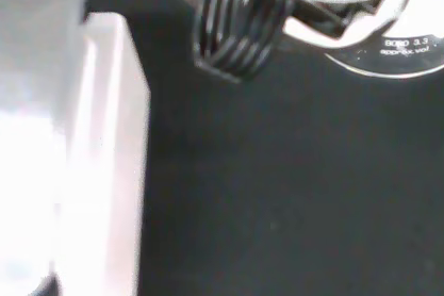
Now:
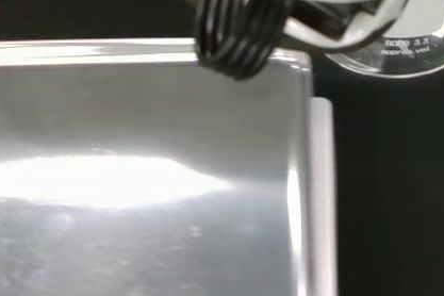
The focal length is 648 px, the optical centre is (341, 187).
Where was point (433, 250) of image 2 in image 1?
[251, 174]
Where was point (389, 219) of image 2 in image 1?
[206, 146]
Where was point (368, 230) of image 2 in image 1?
[184, 158]
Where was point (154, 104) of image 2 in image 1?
out of view
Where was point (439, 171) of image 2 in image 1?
[262, 98]
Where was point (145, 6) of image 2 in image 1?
out of view
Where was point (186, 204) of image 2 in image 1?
out of view
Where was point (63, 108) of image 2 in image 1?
out of view
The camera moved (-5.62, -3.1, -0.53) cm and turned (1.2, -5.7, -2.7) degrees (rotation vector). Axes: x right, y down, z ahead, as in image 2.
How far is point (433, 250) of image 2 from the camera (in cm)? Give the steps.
Match in image 1: (251, 174)
Lens distortion: small
Corrected for the turn = (251, 174) rotated by (-1.2, 5.7, 2.7) degrees = (316, 185)
Disparity in x = 316 − 433 = -117 px
Pixels from centre = 316 − 341 = -25 px
Depth = (focal length × move right − pixels from centre × move ahead) ÷ disparity = (648 × (-5.62) − (-25) × (-0.53)) ÷ (-117) = (-3641.76 − 13.25) ÷ (-117) = -3655.01 ÷ (-117) = 31.2 cm
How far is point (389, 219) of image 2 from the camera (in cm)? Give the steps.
Match in image 1: (206, 146)
Lens distortion: small
Corrected for the turn = (206, 146) rotated by (-1.2, 5.7, 2.7) degrees = (274, 155)
Disparity in x = 274 − 389 = -115 px
Pixels from centre = 274 − 341 = -67 px
Depth = (focal length × move right − pixels from centre × move ahead) ÷ disparity = (648 × (-5.62) − (-67) × (-0.53)) ÷ (-115) = (-3641.76 − 35.51) ÷ (-115) = -3677.27 ÷ (-115) = 32.0 cm
